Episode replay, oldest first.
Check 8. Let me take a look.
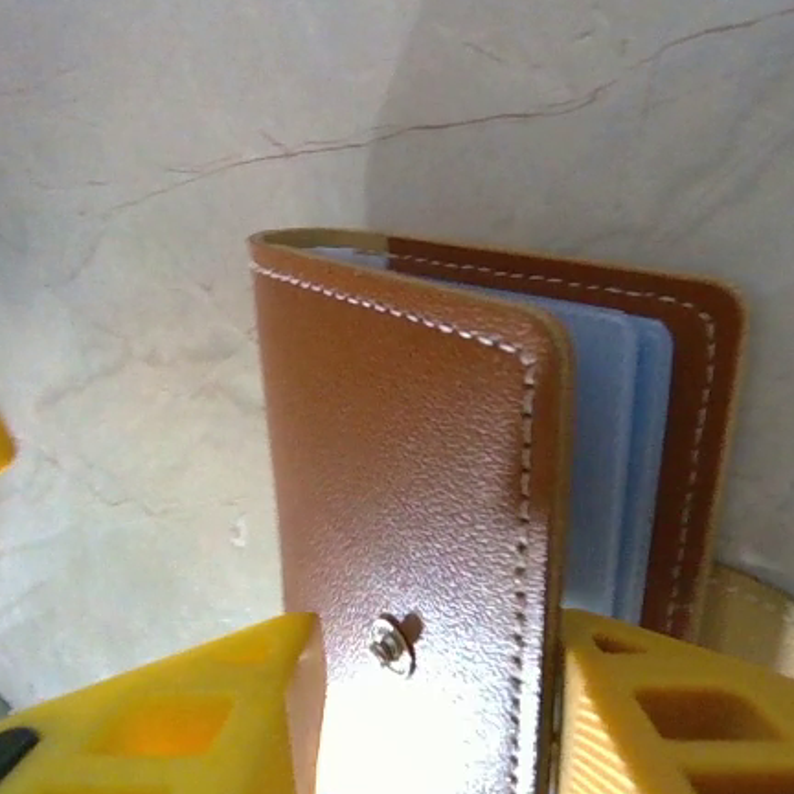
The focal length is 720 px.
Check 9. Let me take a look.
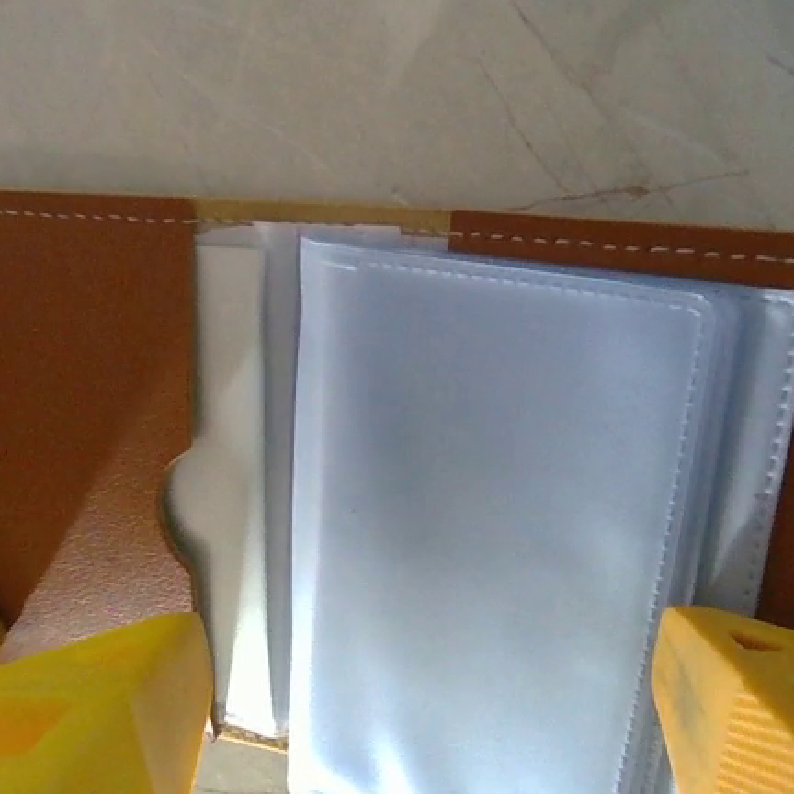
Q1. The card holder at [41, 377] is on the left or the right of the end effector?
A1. left

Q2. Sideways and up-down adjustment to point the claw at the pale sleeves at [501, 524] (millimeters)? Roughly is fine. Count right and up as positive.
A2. [10, 13]

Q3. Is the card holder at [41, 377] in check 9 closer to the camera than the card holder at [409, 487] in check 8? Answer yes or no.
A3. No

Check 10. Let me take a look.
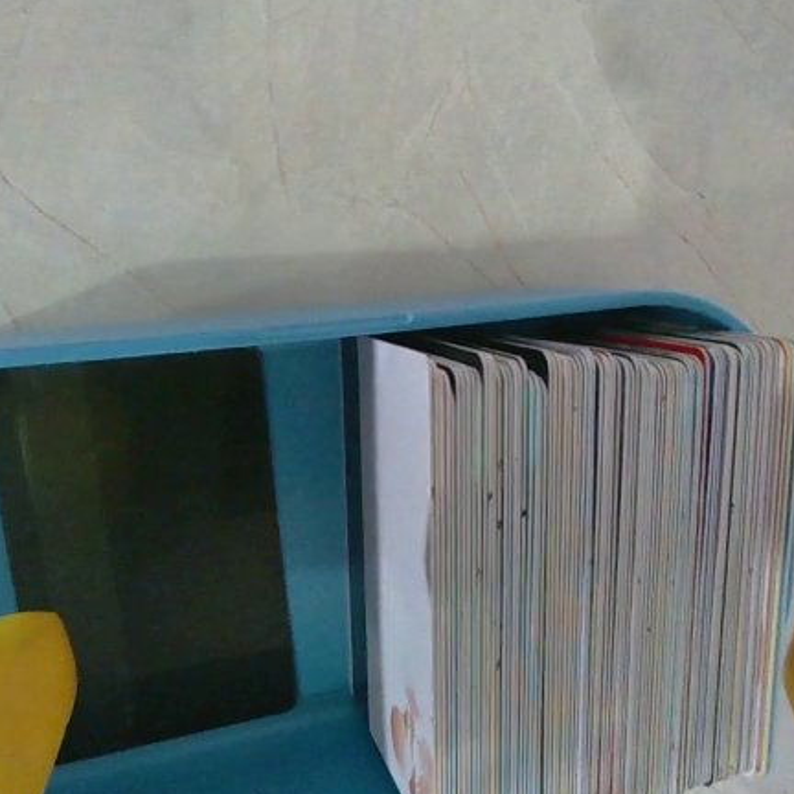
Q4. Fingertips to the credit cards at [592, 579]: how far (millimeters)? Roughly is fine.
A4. 38

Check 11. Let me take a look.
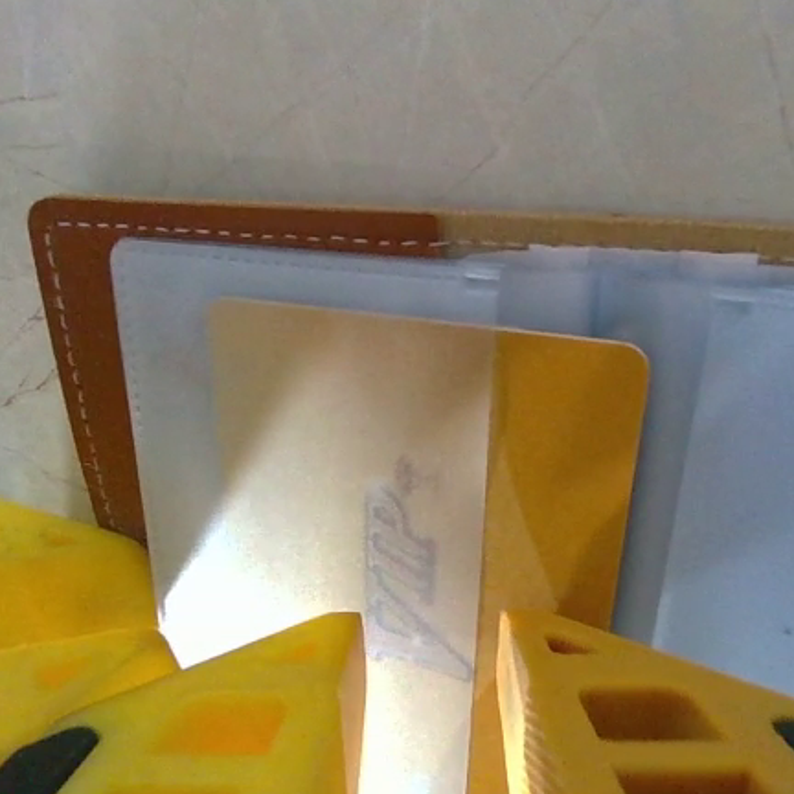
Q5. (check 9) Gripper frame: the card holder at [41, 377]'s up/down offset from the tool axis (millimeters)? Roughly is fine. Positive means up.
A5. 18

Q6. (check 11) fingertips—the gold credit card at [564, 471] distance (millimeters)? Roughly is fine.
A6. 30

